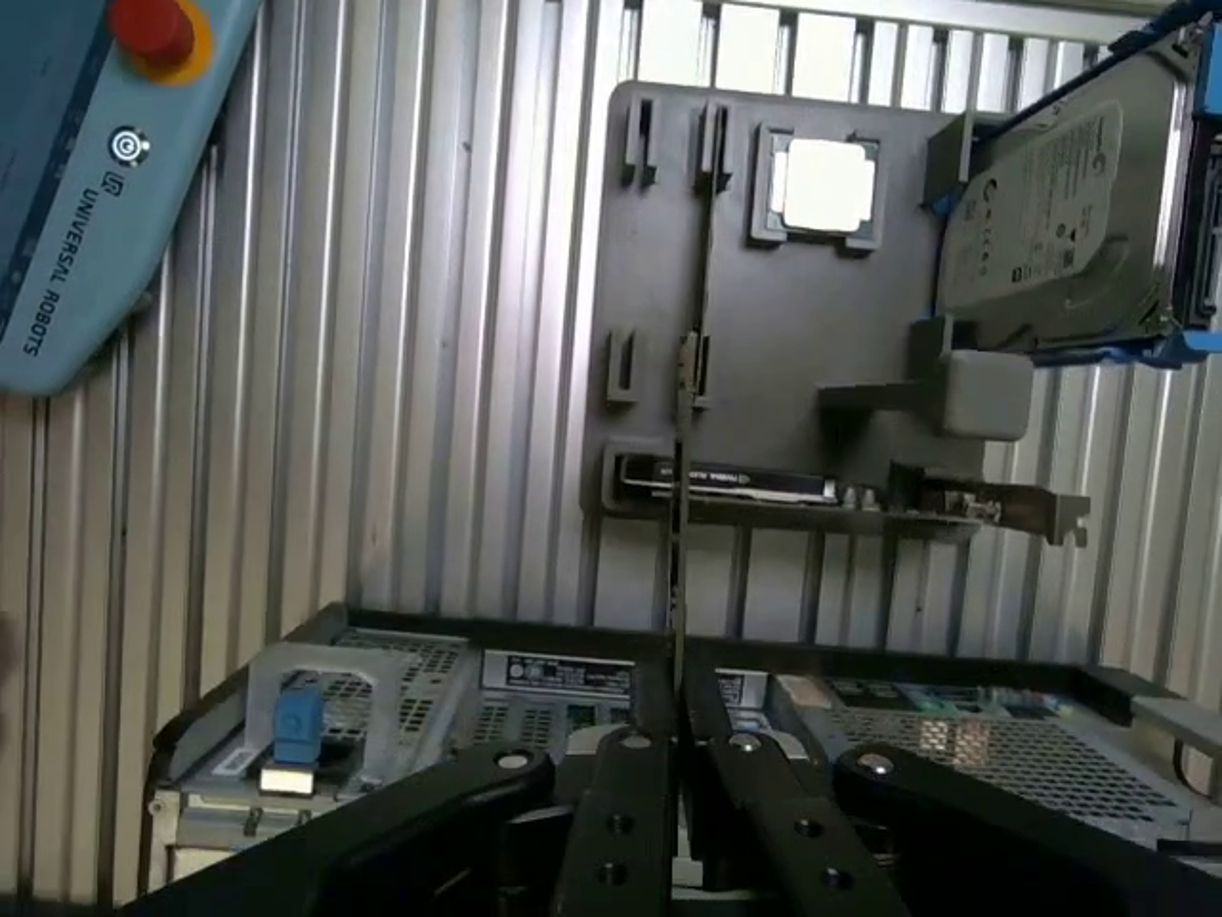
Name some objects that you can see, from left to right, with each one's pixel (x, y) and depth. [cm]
- blue connector: [298, 726], 22.4 cm
- hard disk drive: [1087, 218], 27.2 cm

